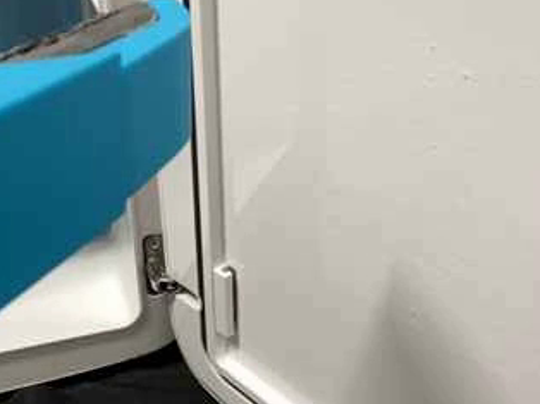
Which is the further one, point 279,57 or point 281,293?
point 281,293

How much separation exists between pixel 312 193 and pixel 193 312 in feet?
0.359

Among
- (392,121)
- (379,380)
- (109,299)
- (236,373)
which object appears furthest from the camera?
(109,299)

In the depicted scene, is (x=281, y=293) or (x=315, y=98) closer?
(x=315, y=98)

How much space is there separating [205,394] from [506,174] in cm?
21.8

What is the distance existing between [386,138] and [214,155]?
0.084 m

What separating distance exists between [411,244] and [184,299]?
5.51 inches

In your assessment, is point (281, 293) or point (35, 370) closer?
point (281, 293)

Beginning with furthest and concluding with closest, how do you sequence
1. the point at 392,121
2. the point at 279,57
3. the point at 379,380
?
the point at 379,380
the point at 279,57
the point at 392,121

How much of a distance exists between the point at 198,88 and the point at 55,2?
26.4 cm

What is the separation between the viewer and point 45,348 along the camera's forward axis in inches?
14.26

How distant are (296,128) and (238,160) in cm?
3.9

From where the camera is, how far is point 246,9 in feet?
0.823

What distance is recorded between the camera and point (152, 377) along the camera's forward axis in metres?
0.383

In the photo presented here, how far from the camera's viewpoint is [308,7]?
23.0cm

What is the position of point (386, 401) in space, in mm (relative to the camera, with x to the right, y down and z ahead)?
(40, 70, 275)

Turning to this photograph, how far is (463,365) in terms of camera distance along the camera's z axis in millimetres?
241

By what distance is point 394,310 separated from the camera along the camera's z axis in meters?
0.254

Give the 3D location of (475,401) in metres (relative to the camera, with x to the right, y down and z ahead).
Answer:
(0.061, 0.060, 0.243)

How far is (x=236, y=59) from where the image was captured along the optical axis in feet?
0.866

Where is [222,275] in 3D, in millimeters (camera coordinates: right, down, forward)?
(-20, 31, 313)

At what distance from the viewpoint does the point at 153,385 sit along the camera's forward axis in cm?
37.7

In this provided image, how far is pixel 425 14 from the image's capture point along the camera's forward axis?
0.664 feet
